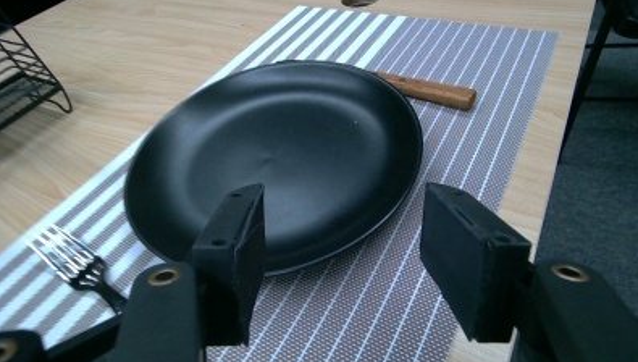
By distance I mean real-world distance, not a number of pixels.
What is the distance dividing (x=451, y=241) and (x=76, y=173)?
33.3 cm

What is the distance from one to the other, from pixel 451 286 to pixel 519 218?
0.163 meters

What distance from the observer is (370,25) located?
40.5 cm

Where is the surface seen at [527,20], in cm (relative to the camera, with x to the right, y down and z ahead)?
(21.4, -16.5, 36.2)

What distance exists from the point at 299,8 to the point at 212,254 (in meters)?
0.460

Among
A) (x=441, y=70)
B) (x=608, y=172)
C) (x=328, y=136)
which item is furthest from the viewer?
(x=608, y=172)

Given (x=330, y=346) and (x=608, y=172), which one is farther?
(x=608, y=172)

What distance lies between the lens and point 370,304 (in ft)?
0.646

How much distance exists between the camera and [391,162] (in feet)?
0.806

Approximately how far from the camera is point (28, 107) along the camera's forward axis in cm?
36.0

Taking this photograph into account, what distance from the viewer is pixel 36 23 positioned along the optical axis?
576mm

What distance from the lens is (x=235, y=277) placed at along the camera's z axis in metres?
0.071

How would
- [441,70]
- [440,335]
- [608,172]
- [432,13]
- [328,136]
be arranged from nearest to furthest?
[440,335] → [328,136] → [441,70] → [432,13] → [608,172]

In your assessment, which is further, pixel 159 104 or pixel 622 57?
pixel 622 57

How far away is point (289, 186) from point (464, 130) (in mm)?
142

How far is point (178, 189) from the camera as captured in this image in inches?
10.38

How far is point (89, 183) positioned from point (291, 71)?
20.0 centimetres

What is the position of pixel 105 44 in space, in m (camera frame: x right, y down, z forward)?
(-0.294, -0.189, 0.480)

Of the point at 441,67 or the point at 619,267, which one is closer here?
the point at 441,67

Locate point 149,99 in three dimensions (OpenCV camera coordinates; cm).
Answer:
(-18.0, -8.7, 37.0)

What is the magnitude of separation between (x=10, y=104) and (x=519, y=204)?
490mm

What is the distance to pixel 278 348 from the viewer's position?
188 millimetres

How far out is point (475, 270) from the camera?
7.3 centimetres
